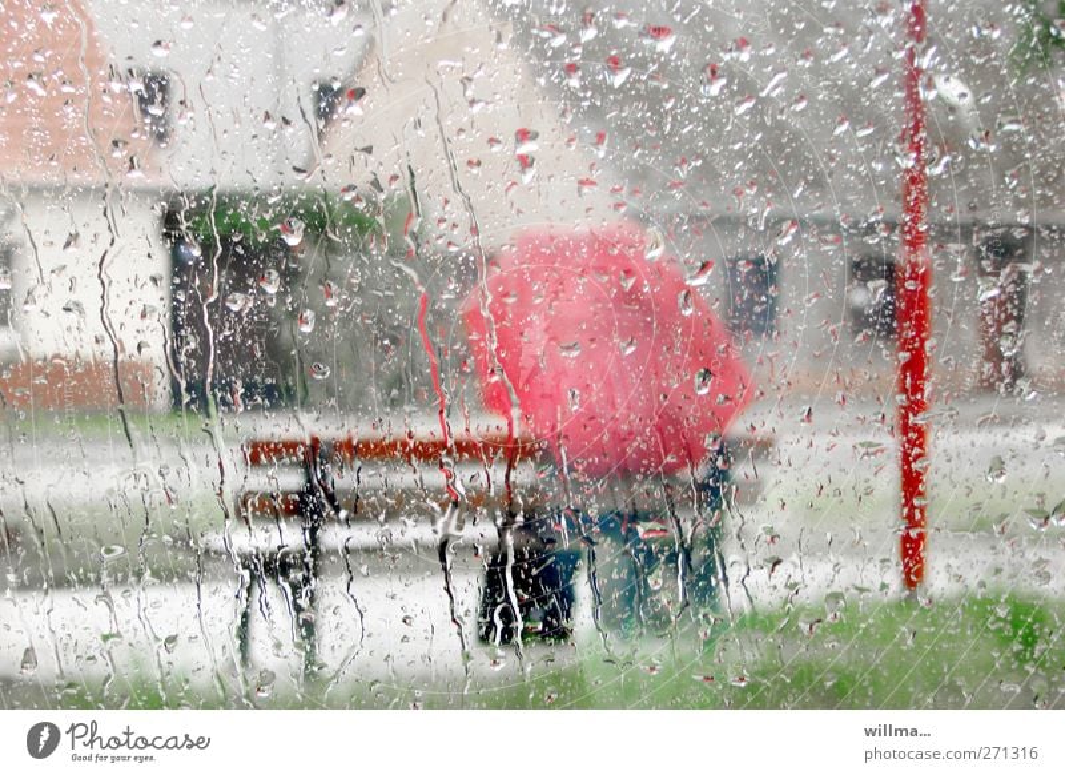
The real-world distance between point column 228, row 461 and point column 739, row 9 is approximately 2.27 m.
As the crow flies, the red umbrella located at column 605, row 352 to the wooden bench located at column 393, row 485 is 0.84 m.
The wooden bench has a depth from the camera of 3.36 m.
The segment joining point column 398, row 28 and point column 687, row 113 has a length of 1.00 m.
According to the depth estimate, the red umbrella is 3.39 m from the camera.
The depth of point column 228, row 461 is 3.35 m.
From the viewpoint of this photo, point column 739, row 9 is 3.34 m away.
